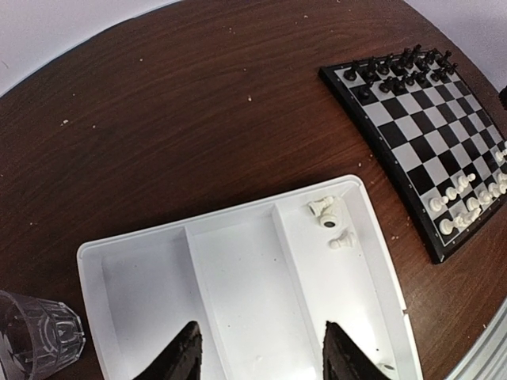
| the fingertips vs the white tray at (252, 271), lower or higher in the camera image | Lower. |
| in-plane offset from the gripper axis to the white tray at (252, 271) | Left: 1.0 cm / down: 7.4 cm. |
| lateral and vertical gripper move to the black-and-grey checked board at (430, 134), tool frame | Right: 21.9 cm / up: 4.1 cm. |
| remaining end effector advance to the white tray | 12.8 cm. |
